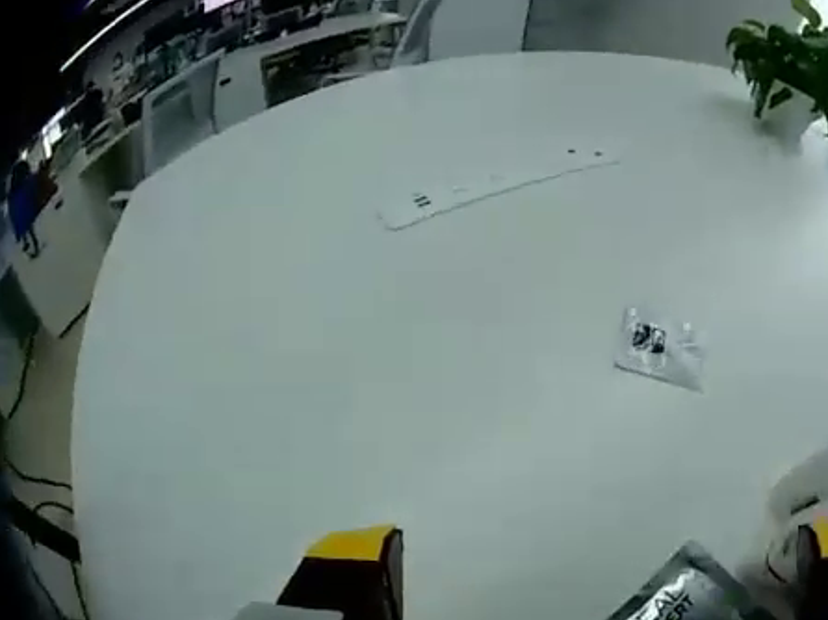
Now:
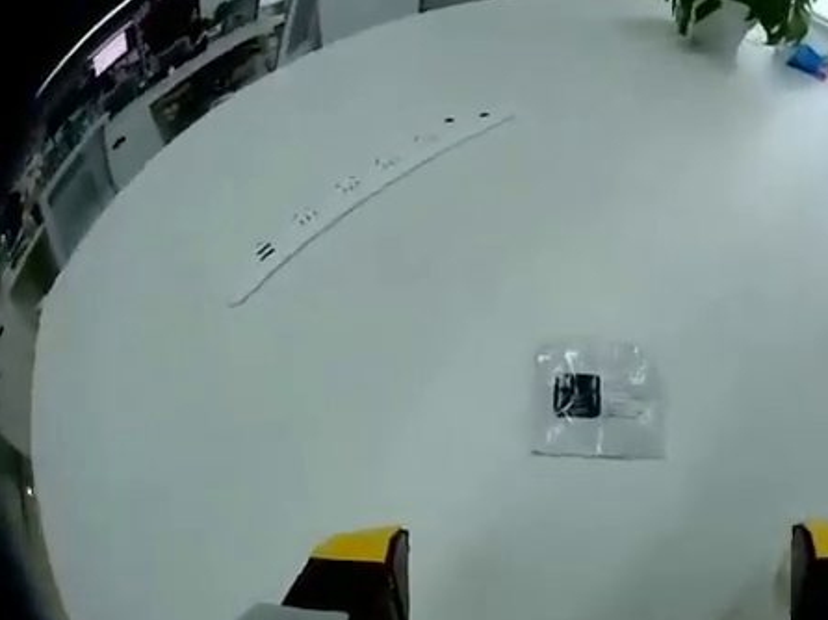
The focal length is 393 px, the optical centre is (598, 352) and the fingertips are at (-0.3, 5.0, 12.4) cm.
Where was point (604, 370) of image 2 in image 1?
[669, 329]
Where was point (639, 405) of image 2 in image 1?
[689, 356]
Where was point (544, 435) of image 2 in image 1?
[624, 354]
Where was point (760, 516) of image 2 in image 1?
[766, 454]
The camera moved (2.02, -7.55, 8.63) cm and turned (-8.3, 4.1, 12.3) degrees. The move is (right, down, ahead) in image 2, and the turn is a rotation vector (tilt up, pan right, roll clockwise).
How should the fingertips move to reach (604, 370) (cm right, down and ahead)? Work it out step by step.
Same point in image 1: (669, 329)
Lens distortion: small
Corrected for the turn = (669, 329) rotated by (8.3, -4.1, -12.3) degrees = (629, 260)
Disparity in y = 260 − 370 = -110 px
Pixels from centre = 260 − 352 = -92 px
Depth = (focal length × move down − pixels from centre × move ahead) ÷ disparity = (393 × (-7.55) − (-92) × 8.63) ÷ (-110) = (-2967.15 − (-793.96)) ÷ (-110) = -2173.19 ÷ (-110) = 19.8 cm
Right of the camera = (x − centre x) × depth ÷ focal length = (604 − 598) × 19.8 ÷ 393 = 0.3 cm
Down from the camera = (y − centre y) × depth ÷ focal length = (370 − 352) × 19.8 ÷ 393 = 0.9 cm
Offset = (right, down, depth) − fingertips = (0.3, 0.9, 19.8) − (-0.3, 5.0, 12.4) = (0.6, -4.1, 7.4) cm
Would the fingertips close on that exact spot? no
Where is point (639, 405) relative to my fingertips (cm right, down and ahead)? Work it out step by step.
Same point in image 1: (689, 356)
Lens distortion: small
Corrected for the turn = (689, 356) rotated by (8.3, -4.1, -12.3) degrees = (654, 283)
Disparity in y = 283 − 405 = -122 px
Pixels from centre = 283 − 352 = -69 px
Depth = (focal length × move down − pixels from centre × move ahead) ÷ disparity = (393 × (-7.55) − (-69) × 8.63) ÷ (-122) = (-2967.15 − (-595.47)) ÷ (-122) = -2371.68 ÷ (-122) = 19.4 cm
Right of the camera = (x − centre x) × depth ÷ focal length = (639 − 598) × 19.4 ÷ 393 = 2.0 cm
Down from the camera = (y − centre y) × depth ÷ focal length = (405 − 352) × 19.4 ÷ 393 = 2.6 cm
Offset = (right, down, depth) − fingertips = (2.0, 2.6, 19.4) − (-0.3, 5.0, 12.4) = (2.3, -2.4, 7.0) cm
Would the fingertips close on that exact spot? no
